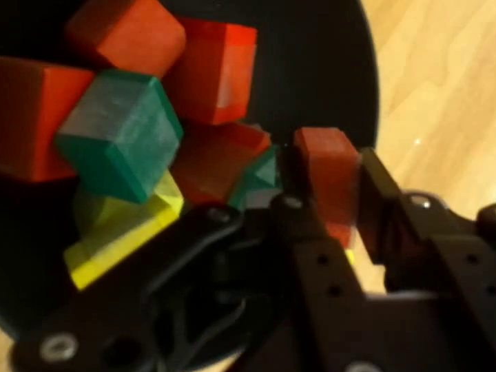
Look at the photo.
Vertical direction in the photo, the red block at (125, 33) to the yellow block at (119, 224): down.
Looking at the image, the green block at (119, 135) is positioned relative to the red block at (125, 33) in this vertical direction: down.
